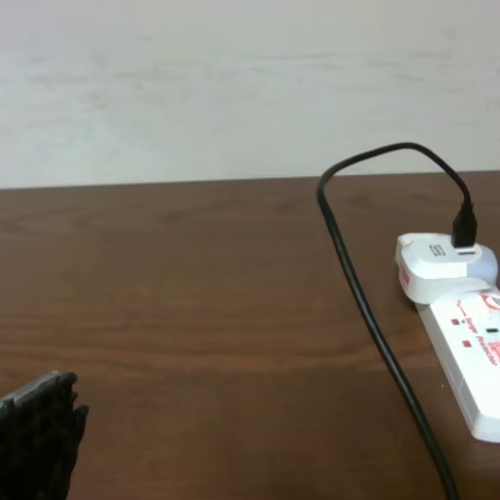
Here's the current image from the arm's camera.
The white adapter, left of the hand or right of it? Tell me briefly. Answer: That's right.
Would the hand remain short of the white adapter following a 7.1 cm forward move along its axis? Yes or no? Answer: yes
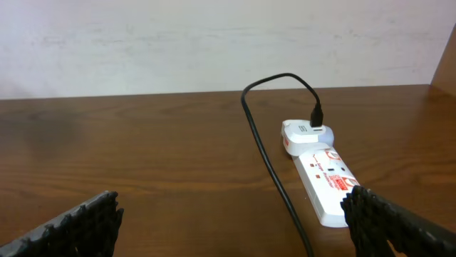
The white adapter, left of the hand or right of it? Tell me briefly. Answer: That's right.
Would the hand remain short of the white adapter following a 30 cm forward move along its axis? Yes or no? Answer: no
